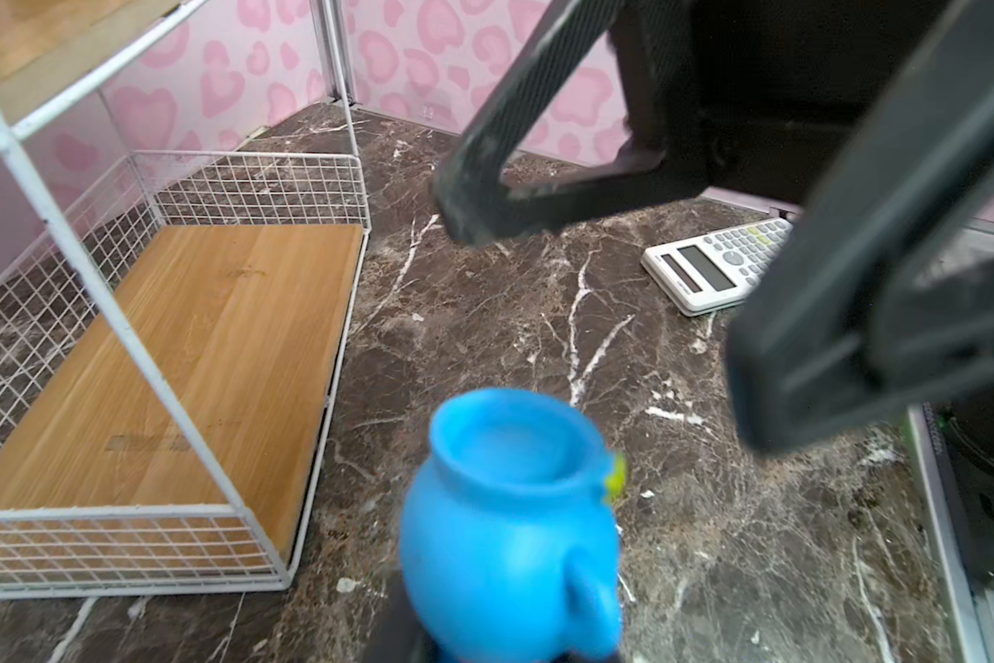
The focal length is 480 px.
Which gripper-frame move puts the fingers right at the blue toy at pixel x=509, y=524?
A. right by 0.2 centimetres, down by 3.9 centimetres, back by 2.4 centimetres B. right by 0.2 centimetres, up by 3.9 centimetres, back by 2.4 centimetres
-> B
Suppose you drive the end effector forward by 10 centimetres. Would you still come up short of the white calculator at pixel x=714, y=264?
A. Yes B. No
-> A
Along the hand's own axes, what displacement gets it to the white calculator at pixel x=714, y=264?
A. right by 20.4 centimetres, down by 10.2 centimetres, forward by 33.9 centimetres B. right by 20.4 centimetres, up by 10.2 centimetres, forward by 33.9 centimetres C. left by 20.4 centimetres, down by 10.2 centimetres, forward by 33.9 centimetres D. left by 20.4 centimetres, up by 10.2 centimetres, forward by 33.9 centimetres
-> A
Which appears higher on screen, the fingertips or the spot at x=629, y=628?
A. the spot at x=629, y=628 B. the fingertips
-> B
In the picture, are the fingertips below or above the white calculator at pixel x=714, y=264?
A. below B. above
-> A
